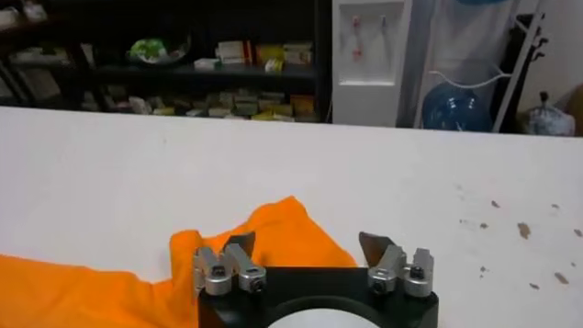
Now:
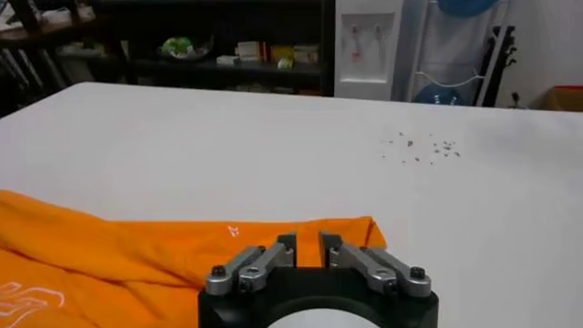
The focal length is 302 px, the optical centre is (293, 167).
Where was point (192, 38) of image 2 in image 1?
[165, 39]
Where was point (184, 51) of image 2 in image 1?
[155, 55]
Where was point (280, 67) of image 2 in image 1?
[268, 70]
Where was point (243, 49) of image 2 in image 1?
[225, 50]
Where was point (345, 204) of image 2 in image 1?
out of view
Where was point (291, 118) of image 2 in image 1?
[285, 171]
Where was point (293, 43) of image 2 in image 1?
[282, 41]
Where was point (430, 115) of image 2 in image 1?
[529, 160]
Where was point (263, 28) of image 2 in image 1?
[247, 25]
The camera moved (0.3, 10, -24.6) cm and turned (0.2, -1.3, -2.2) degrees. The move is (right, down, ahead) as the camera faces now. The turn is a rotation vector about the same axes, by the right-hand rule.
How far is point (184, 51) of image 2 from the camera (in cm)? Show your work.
In image 1: (155, 55)
Lens distortion: small
Without the rotation = (155, 55) rotated by (-0.2, 1.3, 2.2) degrees = (168, 52)
Parallax in x = 168 - 184 = -16 px
Pixels from centre = 168 - 293 = -125 px
Depth = (focal length · move right - pixels from centre · move ahead) / parallax = (302 · 0.3 - (-125) · (-24.6)) / (-16) = (90.6 - 3075) / (-16) = -2984.4 / (-16) = 186.5 cm
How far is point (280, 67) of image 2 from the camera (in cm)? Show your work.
In image 1: (268, 70)
Lens distortion: small
Without the rotation = (268, 70) rotated by (-0.2, 1.3, 2.2) degrees = (279, 71)
Parallax in y = 71 - 67 = 4 px, too small to triangulate
Estimated depth ≈ 175.5 cm
